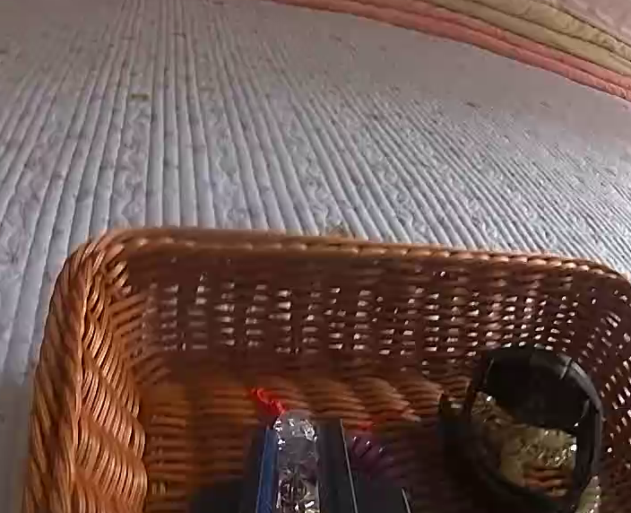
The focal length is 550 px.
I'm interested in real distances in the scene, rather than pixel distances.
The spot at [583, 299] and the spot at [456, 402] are 0.11 m apart.
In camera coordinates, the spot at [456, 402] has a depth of 0.21 m.
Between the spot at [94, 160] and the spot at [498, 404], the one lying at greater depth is the spot at [94, 160].
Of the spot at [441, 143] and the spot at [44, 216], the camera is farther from the spot at [441, 143].
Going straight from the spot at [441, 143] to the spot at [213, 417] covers 0.41 m.
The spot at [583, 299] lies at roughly 0.28 m from the camera.
